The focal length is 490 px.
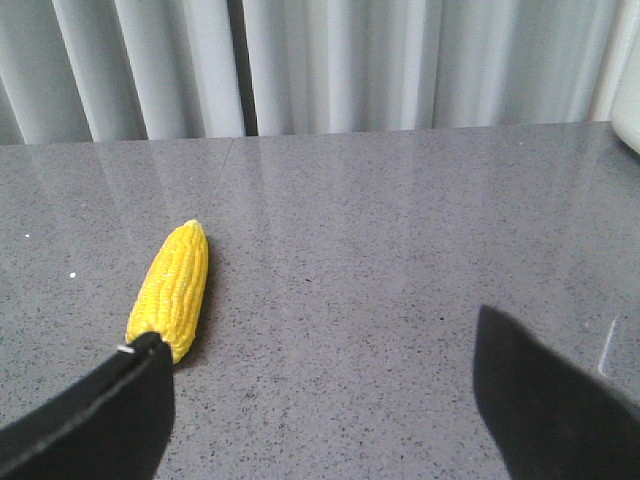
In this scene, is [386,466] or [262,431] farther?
[262,431]

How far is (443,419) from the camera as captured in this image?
1.093ft

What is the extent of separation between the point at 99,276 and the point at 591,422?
0.478 m

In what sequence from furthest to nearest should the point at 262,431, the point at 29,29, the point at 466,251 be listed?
the point at 29,29
the point at 466,251
the point at 262,431

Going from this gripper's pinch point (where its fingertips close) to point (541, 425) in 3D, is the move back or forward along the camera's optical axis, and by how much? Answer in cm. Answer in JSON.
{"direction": "back", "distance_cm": 2.9}

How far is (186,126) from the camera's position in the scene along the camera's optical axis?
794 mm

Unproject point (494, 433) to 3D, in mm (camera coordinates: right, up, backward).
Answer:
(38, -44, -107)

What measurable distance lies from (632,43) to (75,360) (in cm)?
77.7

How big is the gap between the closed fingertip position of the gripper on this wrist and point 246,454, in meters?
0.236

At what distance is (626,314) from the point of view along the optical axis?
0.410 meters

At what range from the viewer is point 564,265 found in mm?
467

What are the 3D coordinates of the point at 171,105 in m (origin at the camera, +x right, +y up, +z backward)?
(-0.224, 0.189, -0.762)

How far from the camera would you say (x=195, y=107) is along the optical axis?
30.78 inches

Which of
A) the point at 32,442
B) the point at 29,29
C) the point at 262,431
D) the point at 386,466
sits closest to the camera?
the point at 32,442

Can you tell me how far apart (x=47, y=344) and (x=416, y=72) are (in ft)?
1.890

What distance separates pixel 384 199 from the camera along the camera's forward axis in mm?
588

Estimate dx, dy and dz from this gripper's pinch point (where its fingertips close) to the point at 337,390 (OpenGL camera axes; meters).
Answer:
(0.012, -0.085, -0.240)

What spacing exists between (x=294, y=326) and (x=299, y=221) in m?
0.168

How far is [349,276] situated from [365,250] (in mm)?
46

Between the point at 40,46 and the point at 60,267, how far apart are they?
398 mm

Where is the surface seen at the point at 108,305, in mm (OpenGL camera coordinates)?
(-186, -69, -442)

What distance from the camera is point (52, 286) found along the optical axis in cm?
46.7

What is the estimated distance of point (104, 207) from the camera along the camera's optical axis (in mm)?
598

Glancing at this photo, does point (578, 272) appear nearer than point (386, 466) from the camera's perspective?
No

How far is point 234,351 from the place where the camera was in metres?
0.392

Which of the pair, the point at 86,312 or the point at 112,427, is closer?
the point at 112,427

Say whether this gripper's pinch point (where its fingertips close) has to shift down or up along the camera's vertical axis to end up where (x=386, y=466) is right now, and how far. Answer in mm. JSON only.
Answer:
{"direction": "down", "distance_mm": 116}
